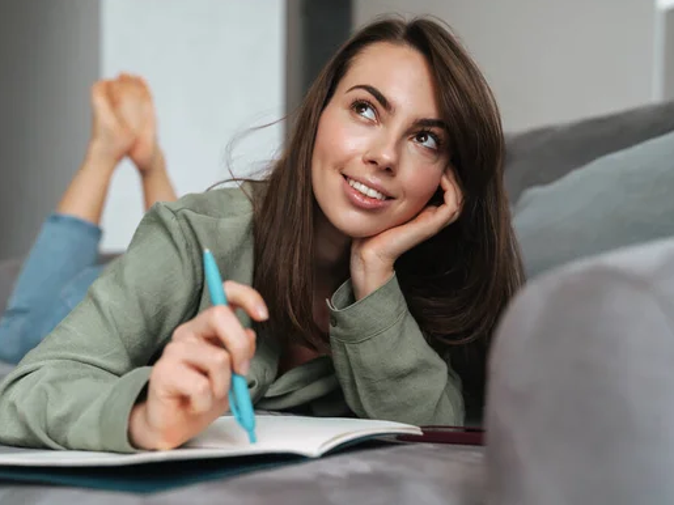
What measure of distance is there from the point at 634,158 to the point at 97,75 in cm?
232

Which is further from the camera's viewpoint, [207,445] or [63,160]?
[63,160]

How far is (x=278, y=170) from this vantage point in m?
1.17

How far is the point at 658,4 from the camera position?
208 centimetres

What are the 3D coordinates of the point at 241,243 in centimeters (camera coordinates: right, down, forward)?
(-12, -1, 109)

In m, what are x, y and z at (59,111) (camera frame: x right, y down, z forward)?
(-1.14, -0.58, 3.64)

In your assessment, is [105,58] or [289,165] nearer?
[289,165]

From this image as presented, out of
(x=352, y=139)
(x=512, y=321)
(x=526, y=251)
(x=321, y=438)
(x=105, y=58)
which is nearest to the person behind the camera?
(x=512, y=321)

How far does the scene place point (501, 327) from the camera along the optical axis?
1.73ft

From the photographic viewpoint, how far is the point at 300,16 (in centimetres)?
333

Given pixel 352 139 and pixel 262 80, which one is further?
pixel 262 80

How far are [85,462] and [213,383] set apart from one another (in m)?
0.11

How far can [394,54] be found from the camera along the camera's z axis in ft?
3.64

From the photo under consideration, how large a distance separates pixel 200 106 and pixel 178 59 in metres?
0.19

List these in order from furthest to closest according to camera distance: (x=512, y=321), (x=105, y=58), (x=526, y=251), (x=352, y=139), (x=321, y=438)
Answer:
1. (x=105, y=58)
2. (x=526, y=251)
3. (x=352, y=139)
4. (x=321, y=438)
5. (x=512, y=321)

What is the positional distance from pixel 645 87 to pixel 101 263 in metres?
1.37

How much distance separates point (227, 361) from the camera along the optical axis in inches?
25.9

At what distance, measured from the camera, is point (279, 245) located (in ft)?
3.61

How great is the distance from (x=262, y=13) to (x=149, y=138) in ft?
4.74

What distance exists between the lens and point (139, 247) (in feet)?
3.31

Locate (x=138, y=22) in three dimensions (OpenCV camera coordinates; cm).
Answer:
(-70, -81, 313)

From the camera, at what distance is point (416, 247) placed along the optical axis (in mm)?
1285

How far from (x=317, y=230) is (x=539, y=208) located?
0.37m
